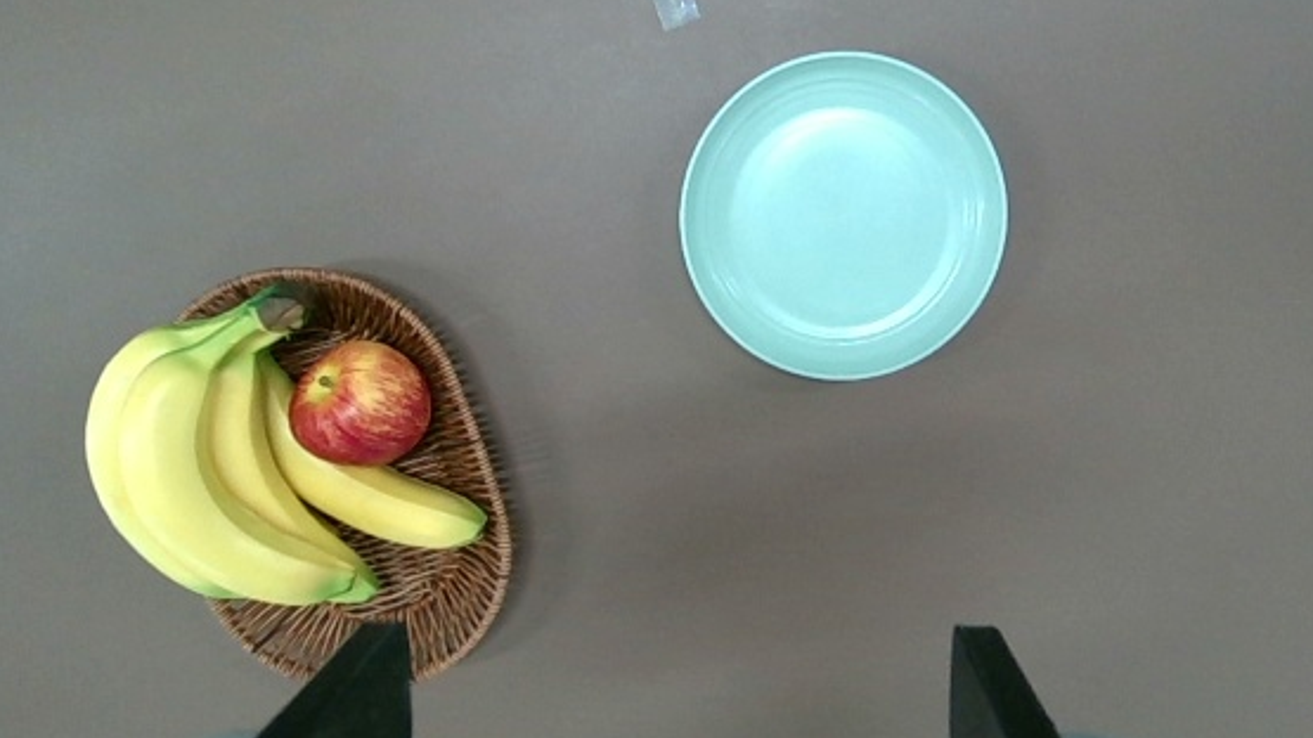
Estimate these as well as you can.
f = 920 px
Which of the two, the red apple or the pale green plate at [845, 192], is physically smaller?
The red apple
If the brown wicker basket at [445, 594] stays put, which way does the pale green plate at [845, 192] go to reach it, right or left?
Left
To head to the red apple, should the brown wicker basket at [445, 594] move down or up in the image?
Up
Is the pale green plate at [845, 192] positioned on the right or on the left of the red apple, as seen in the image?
Right
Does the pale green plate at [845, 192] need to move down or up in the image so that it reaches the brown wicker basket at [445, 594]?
Down
